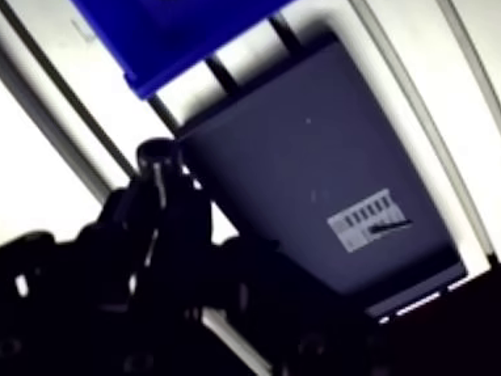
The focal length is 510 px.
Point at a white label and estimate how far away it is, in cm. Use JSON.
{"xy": [375, 212], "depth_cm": 35.9}
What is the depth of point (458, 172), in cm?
35.4
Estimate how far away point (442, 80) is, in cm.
32.1
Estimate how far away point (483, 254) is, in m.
0.38
